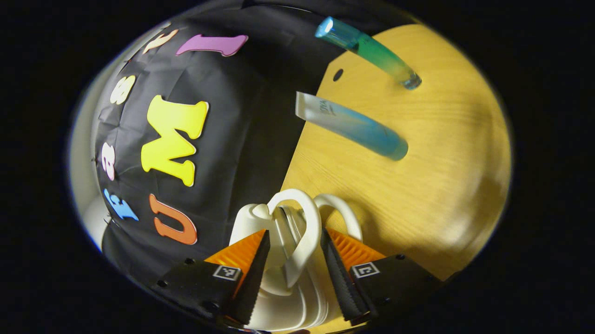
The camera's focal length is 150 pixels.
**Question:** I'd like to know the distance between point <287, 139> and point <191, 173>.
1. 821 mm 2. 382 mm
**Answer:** 2

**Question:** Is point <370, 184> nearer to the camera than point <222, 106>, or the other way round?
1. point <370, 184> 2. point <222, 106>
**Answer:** 1

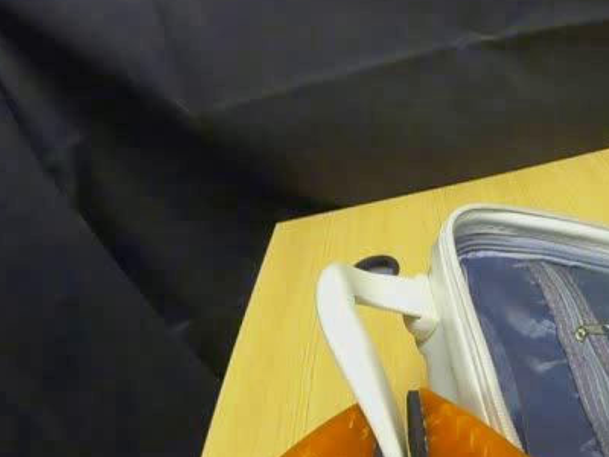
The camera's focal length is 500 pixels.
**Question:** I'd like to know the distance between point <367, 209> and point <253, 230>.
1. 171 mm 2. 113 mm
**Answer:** 1

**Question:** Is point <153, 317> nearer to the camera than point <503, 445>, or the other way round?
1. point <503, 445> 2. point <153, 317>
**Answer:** 1

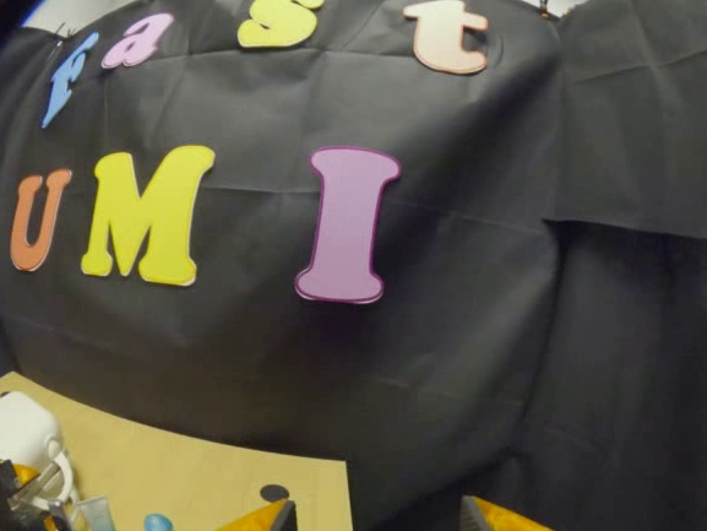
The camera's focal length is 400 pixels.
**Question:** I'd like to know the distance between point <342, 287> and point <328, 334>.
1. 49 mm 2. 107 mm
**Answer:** 2

